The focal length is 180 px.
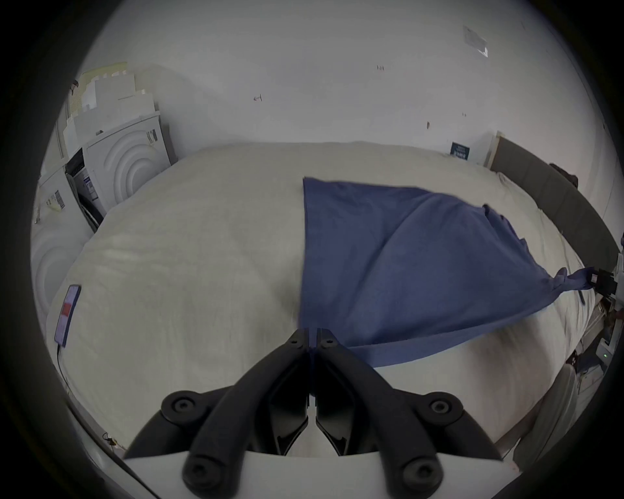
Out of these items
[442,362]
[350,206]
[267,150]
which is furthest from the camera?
[267,150]

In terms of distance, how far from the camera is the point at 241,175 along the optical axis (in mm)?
491

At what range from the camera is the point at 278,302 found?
0.220 m

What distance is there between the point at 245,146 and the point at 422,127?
1.015 m

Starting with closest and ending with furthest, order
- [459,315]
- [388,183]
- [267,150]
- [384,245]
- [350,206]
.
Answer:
[459,315]
[384,245]
[350,206]
[388,183]
[267,150]

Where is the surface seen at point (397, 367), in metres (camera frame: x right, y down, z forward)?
(0.092, 0.127, 0.160)

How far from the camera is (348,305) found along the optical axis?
211mm

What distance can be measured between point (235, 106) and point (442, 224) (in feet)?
3.616

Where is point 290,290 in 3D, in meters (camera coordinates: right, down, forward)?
(-0.028, 0.052, 0.233)

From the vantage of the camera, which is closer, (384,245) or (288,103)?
(384,245)

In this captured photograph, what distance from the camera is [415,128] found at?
0.815m

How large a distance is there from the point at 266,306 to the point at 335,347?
0.148 m

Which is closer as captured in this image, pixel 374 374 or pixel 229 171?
pixel 374 374

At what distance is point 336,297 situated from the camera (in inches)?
8.63

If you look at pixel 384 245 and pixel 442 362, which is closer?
pixel 442 362

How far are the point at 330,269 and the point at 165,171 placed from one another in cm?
88.2

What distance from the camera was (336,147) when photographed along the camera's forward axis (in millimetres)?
748

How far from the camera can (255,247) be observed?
285 mm

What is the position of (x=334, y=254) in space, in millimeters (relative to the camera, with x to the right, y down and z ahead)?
(32, 7, 266)

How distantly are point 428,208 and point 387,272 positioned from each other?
0.196m

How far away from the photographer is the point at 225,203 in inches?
14.84

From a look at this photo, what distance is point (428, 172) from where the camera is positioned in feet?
1.846

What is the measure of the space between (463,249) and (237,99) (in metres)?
1.159
